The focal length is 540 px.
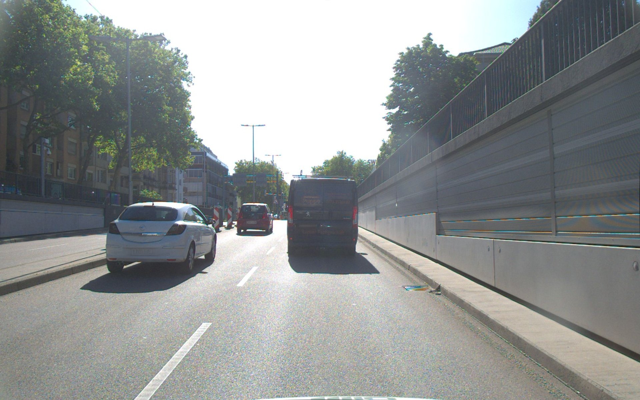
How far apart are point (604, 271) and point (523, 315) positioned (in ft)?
4.94

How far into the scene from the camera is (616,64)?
4997 mm

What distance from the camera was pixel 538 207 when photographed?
23.3 feet

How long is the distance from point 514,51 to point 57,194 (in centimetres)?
2804

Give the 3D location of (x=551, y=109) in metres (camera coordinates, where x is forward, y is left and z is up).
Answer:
(6.56, -2.76, 1.02)

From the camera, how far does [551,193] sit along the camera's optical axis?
671cm

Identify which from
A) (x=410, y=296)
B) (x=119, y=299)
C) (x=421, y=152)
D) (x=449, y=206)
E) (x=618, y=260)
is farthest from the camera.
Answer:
(x=421, y=152)

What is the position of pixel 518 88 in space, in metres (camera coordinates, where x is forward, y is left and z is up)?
(8.26, -2.97, 1.58)

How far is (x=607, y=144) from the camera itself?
5.41 metres

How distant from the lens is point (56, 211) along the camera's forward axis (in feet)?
96.2

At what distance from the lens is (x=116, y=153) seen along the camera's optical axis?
61820 mm

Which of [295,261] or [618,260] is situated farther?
[295,261]

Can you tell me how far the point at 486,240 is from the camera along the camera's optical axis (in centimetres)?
895

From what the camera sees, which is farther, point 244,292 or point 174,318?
point 244,292

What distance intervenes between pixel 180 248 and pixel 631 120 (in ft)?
25.9

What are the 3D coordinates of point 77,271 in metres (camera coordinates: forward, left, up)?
(10.85, 5.00, -1.43)

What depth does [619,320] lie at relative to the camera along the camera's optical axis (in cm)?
509

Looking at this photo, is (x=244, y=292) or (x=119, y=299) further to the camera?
(x=244, y=292)

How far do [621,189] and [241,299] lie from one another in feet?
18.1

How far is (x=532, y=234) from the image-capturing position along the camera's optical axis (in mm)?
7220

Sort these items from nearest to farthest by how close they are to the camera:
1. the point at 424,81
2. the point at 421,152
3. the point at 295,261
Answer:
the point at 295,261
the point at 421,152
the point at 424,81

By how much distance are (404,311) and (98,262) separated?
752cm

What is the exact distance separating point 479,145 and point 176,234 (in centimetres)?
580
